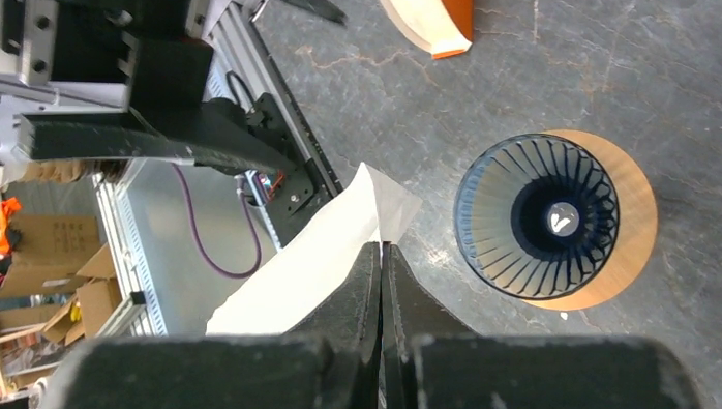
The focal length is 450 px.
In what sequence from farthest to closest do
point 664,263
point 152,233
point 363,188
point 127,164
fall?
point 127,164 → point 152,233 → point 664,263 → point 363,188

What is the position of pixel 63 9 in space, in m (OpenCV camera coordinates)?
(-0.132, -0.086, 0.203)

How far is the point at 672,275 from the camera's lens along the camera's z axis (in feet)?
1.189

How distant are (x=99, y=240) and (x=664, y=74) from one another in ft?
10.688

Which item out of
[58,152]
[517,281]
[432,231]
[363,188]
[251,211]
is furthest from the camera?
[251,211]

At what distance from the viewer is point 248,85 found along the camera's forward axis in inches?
29.16

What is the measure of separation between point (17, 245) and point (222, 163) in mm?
2994

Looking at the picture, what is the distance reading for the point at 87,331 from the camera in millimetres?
1321

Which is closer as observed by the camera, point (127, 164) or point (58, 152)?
point (58, 152)

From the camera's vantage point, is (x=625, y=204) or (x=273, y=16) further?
(x=273, y=16)

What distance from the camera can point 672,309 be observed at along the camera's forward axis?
0.361 meters

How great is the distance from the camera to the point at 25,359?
8.849ft

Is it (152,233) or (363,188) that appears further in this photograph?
(152,233)

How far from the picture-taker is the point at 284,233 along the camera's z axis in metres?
0.660

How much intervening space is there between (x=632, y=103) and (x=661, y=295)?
0.566 ft

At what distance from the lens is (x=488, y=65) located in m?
0.479

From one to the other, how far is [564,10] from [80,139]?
1.413 ft

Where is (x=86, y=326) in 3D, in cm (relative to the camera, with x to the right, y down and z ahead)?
(-78.8, 35.1, 132.4)

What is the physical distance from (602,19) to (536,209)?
231mm

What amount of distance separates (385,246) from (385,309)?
0.159ft

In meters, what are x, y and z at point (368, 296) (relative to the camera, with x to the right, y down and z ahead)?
(0.002, 0.020, 0.098)

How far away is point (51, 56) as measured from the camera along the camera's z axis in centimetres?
20.6

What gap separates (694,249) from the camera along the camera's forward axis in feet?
1.161
